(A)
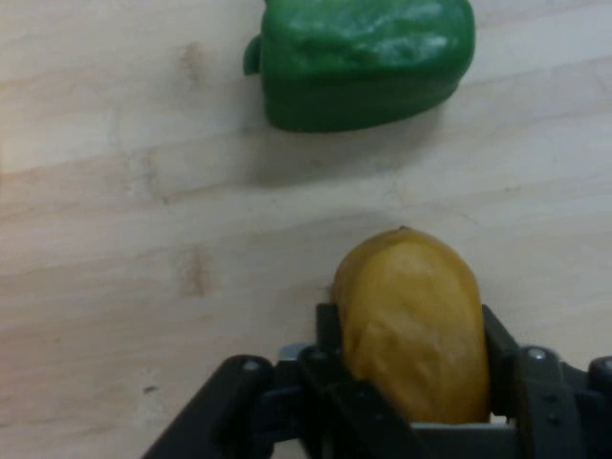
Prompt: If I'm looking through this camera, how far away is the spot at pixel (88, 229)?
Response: Around 26.4 centimeters.

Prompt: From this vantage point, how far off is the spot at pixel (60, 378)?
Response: Around 25.1 centimeters.

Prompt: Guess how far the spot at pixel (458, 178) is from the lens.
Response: Around 25.1 centimeters.

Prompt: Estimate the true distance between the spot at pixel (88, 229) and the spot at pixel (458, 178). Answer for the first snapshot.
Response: Around 16.7 centimeters.

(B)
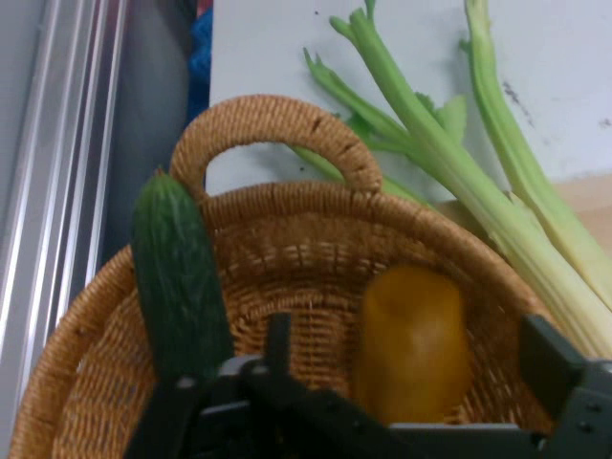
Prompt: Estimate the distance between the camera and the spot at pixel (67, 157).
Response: Around 37.9 centimeters.

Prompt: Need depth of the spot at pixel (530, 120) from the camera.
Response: Around 36.6 centimeters.

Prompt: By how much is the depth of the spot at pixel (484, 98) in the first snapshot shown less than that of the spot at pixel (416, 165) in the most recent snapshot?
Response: 10.2 centimeters.

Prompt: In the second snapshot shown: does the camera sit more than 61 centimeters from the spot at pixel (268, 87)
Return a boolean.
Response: False

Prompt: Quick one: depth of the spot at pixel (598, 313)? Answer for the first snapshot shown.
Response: Around 23.0 centimeters.

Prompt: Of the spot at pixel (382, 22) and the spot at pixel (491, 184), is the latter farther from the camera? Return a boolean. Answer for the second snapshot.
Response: False

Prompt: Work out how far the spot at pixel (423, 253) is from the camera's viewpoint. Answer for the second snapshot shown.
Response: Around 28.6 centimeters.

